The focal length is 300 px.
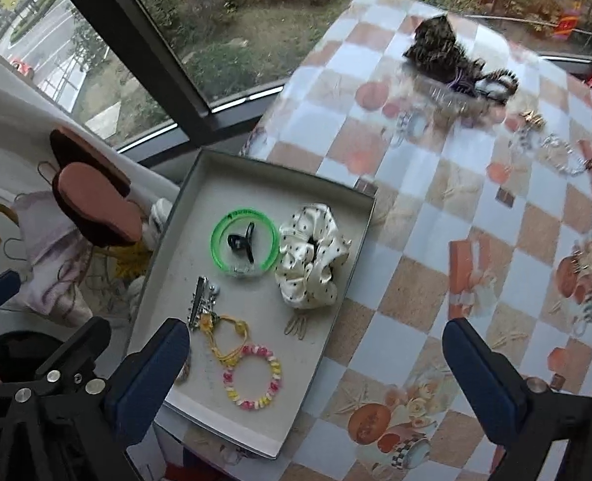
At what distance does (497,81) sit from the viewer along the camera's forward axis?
0.327m

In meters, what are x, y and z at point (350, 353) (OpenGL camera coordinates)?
(0.056, -0.118, -0.296)

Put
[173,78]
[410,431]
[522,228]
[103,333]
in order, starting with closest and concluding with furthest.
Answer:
1. [103,333]
2. [410,431]
3. [522,228]
4. [173,78]

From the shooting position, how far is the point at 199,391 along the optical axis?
30.8cm

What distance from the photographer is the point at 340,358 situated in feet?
0.973

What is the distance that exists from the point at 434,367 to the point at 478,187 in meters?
0.214

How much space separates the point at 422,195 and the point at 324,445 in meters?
0.304

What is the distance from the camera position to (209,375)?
310 mm

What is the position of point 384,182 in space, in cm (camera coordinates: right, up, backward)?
(10.0, 6.6, -32.9)

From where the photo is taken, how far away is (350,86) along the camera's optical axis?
1.190 feet

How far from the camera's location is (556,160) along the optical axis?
293 mm

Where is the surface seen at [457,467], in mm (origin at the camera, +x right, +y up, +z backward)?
(183, -268, -239)

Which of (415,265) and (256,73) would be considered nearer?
(415,265)

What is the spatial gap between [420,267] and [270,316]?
0.550 feet

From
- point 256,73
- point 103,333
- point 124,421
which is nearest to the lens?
point 124,421

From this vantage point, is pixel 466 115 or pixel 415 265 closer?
pixel 415 265

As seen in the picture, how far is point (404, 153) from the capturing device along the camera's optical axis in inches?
13.10

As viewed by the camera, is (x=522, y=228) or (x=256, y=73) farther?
(x=256, y=73)

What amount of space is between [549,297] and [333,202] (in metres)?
0.291

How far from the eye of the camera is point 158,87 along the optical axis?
611mm

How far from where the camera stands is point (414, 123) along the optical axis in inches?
13.34

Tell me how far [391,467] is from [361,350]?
0.151 m

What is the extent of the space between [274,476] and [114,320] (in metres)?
0.800
